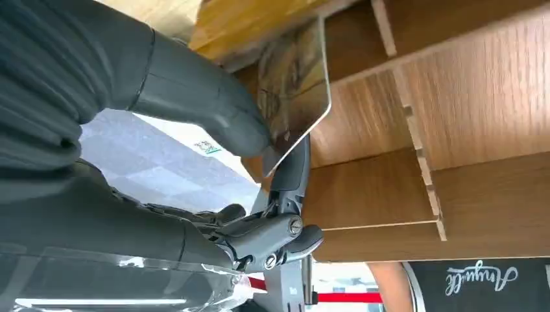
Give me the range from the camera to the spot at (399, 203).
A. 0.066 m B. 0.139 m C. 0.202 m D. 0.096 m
C. 0.202 m
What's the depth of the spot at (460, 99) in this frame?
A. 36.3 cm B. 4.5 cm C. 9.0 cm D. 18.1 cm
D. 18.1 cm
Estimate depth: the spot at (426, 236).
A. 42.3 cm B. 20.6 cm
B. 20.6 cm
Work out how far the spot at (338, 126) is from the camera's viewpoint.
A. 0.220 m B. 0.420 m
A. 0.220 m
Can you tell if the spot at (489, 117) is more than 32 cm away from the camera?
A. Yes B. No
B. No
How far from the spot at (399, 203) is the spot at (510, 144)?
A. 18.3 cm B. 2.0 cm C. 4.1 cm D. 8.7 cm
D. 8.7 cm
